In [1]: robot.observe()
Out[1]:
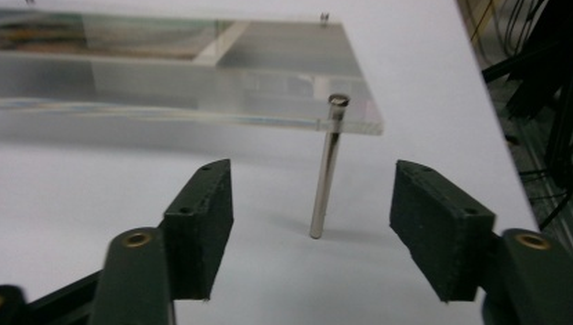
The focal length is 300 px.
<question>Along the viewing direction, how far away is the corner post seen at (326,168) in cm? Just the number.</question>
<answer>12.2</answer>
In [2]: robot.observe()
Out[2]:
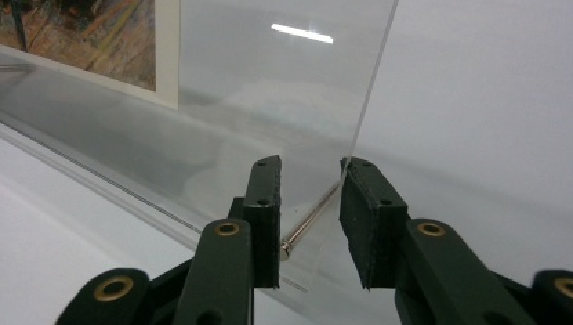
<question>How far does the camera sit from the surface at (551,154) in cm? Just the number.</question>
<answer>16.9</answer>
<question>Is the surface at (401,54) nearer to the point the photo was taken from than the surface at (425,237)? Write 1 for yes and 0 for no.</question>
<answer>0</answer>
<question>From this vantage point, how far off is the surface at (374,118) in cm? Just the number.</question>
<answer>19.8</answer>
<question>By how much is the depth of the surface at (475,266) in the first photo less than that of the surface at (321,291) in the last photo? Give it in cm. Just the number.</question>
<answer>6.9</answer>
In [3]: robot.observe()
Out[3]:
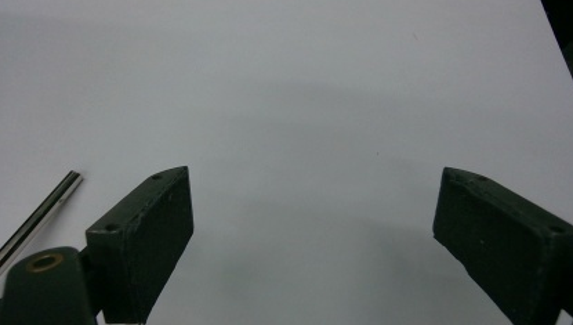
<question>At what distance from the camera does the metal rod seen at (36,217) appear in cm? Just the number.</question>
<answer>11.7</answer>
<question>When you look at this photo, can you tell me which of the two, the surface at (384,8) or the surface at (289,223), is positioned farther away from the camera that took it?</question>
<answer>surface at (384,8)</answer>
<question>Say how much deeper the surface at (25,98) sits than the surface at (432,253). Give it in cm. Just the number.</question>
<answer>4.1</answer>
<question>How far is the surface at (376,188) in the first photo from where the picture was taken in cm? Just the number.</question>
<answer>16.5</answer>
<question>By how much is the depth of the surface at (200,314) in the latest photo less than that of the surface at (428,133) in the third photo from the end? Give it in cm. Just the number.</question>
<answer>9.4</answer>
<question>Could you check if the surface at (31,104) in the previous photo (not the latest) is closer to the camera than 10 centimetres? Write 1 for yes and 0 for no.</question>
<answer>0</answer>
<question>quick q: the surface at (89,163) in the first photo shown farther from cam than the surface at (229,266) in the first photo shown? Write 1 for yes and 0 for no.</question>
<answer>1</answer>
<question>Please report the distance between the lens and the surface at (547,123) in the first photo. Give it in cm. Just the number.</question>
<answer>110.4</answer>
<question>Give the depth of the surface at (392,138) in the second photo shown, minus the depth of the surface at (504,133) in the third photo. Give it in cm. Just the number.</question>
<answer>4.4</answer>
